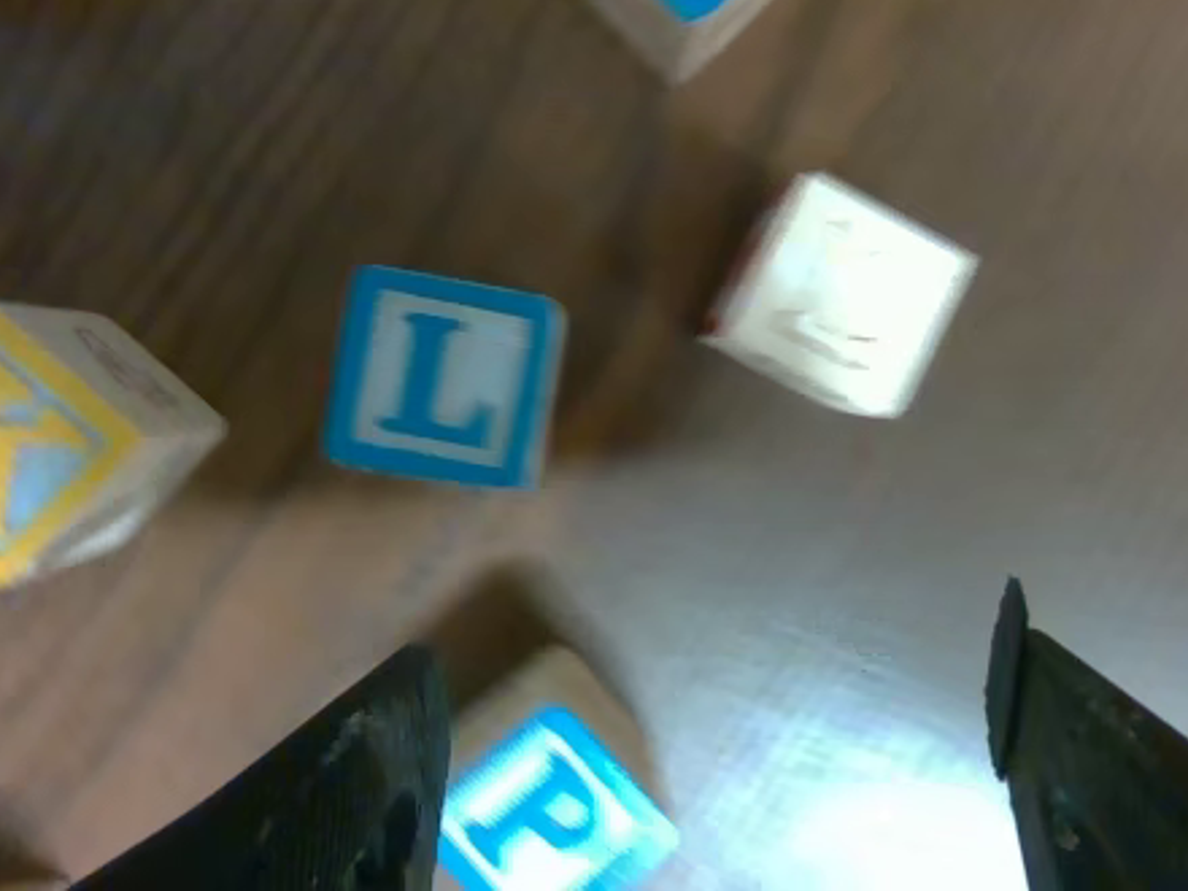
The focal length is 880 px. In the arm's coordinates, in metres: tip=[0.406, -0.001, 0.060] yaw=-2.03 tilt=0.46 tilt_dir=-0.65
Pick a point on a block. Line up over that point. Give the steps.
Block: at (36, 433)
Going straight down, the gripper lands at: (674, 592)
Offset right in the picture: about -0.094 m
Offset up in the picture: about 0.030 m
Picture right, in the arm's axes = (cos(yaw), sin(yaw)) = (cos(-2.03), sin(-2.03)) = (-0.443, -0.896)
Picture up, in the arm's axes = (-sin(yaw), cos(yaw)) = (0.896, -0.443)
Move = offset right * picture right + offset up * picture up = -0.094 * (-0.443, -0.896) + 0.030 * (0.896, -0.443) = (0.069, 0.071) m
Goal = tip + move = (0.406, -0.001) + (0.069, 0.071) = (0.475, 0.070) m
Distance to move = sqrt(0.069^2 + 0.071^2) = 0.099 m
Lined up already (within 0.02 m)? 0.099 >= 0.02, so no
